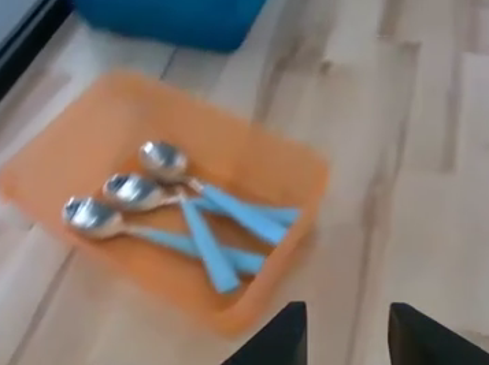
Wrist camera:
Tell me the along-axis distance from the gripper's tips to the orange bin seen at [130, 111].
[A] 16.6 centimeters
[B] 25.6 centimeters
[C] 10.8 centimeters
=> B
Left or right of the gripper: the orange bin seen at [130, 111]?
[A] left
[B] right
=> A
